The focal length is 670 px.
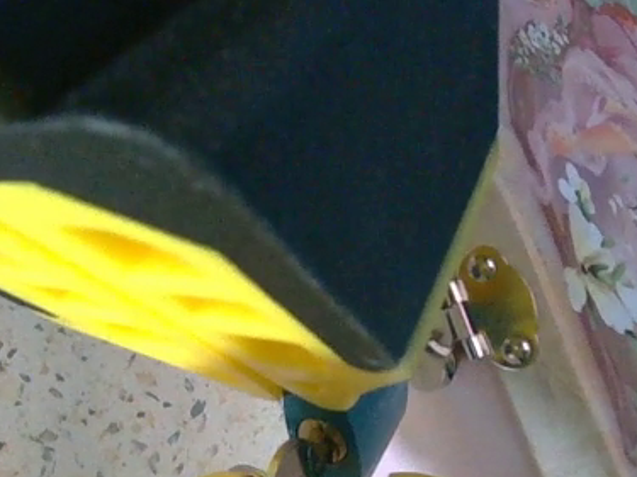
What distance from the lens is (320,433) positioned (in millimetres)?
94

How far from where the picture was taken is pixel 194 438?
15.6 cm

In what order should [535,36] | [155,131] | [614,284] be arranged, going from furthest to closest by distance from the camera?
[535,36], [614,284], [155,131]

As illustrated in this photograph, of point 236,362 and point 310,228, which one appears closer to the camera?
point 310,228

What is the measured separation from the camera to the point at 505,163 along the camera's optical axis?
0.400 ft

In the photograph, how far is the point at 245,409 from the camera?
0.548ft

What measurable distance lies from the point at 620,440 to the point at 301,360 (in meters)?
0.08

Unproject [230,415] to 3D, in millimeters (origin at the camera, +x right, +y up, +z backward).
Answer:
(-22, -44, -164)

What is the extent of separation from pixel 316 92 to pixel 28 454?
0.398 feet

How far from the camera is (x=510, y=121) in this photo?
12.9cm

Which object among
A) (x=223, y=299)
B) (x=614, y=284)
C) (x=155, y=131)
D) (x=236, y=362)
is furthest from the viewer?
(x=614, y=284)

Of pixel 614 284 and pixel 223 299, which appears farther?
pixel 614 284

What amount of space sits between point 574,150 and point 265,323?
0.365ft

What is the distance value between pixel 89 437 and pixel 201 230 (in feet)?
0.39

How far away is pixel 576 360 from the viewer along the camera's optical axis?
0.11 meters

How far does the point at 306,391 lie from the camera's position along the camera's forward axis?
0.08 meters

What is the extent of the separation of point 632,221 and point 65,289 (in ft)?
0.42

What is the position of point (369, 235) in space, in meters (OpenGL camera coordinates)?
(0.004, 0.000, -0.048)

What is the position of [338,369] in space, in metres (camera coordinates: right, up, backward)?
(0.002, -0.012, -0.062)

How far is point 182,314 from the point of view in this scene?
60mm

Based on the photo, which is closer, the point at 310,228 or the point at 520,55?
the point at 310,228

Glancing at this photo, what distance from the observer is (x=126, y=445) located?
0.14 m

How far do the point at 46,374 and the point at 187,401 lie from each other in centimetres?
3.4
